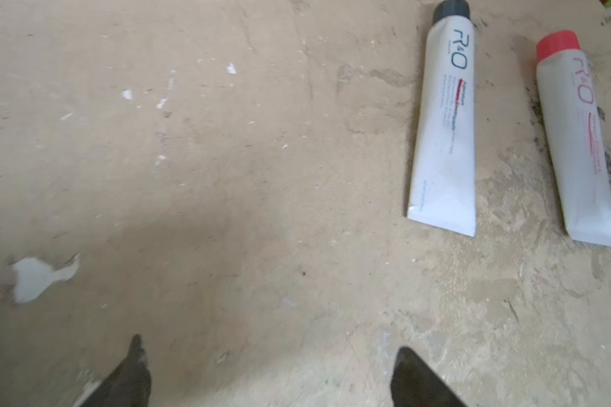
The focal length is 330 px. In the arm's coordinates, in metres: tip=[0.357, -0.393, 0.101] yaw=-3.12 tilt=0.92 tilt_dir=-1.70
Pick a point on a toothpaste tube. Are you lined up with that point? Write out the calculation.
Toothpaste tube: pixel (443, 159)
Going straight down, the gripper lands at: (244, 358)
Offset right in the picture ≈ 0.130 m
Offset up in the picture ≈ 0.112 m
Picture right, in the arm's axes = (cos(yaw), sin(yaw)) = (cos(-3.12), sin(-3.12)) = (-1.000, -0.022)
Picture up, in the arm's axes = (-sin(yaw), cos(yaw)) = (0.022, -1.000)
Move = offset right × picture right + offset up × picture up = 0.130 × (-1.000, -0.022) + 0.112 × (0.022, -1.000) = (-0.128, -0.115) m
Target = tip + move = (0.357, -0.393) + (-0.128, -0.115) = (0.229, -0.508) m
Distance to move = √((-0.128)² + (-0.115)²) = 0.172 m
Lined up (within 0.02 m)? 0.172 ≥ 0.02, so no
